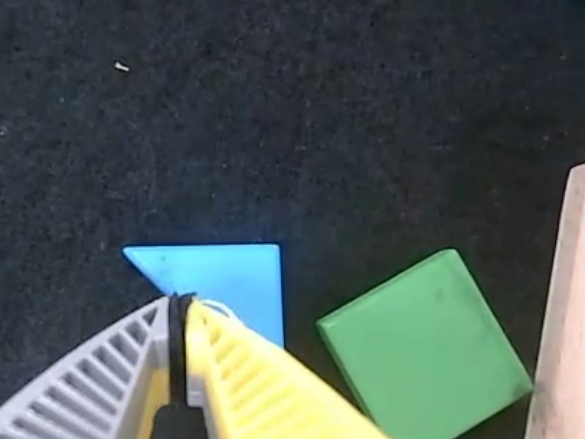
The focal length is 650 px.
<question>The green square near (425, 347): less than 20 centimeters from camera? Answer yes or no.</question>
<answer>Yes</answer>
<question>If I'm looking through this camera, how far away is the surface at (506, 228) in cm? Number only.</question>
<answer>16.1</answer>
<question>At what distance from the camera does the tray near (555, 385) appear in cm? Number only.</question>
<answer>15.4</answer>
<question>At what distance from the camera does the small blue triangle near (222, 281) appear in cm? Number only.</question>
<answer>14.0</answer>
